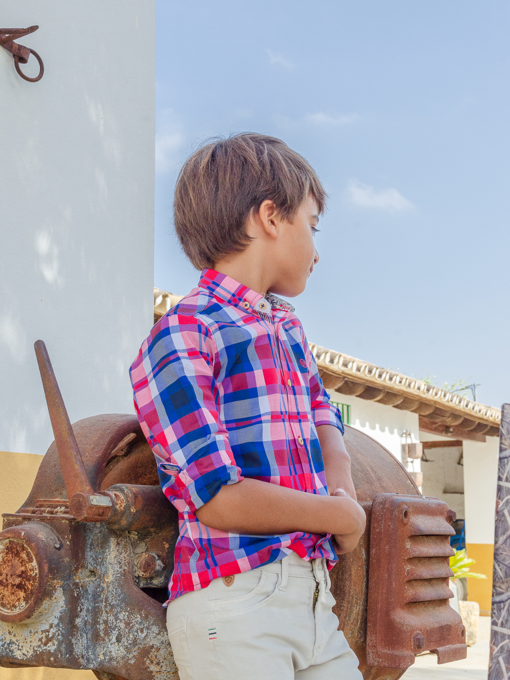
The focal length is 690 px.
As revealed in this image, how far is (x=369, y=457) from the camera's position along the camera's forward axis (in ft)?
6.45

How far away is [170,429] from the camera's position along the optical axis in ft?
4.01

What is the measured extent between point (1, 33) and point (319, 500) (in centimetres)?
249

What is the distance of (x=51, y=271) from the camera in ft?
10.1

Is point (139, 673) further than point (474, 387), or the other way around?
point (474, 387)

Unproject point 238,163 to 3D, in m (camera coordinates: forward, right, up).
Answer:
(1.52, -0.04, 0.39)

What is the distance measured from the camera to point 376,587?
158 cm

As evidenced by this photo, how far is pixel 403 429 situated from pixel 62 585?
8510 millimetres

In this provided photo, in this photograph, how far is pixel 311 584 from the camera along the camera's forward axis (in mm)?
1275

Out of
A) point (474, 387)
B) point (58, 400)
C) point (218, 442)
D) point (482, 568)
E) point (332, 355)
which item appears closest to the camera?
point (218, 442)

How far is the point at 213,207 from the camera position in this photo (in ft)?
4.98

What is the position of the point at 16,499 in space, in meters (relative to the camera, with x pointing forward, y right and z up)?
(2.71, -0.94, -0.63)

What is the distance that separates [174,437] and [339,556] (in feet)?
1.90

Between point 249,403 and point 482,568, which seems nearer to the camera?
point 249,403

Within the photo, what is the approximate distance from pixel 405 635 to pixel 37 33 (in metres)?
2.85

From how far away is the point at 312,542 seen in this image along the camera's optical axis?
4.22 feet

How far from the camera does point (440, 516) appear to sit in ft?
5.79

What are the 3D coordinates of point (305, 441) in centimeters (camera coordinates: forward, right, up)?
(138, 10, -20)

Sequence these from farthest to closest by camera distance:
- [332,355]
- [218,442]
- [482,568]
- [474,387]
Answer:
[474,387] > [482,568] > [332,355] > [218,442]

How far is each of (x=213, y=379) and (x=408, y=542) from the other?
670 millimetres

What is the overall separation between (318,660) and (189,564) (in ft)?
0.99

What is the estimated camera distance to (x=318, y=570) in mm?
1301
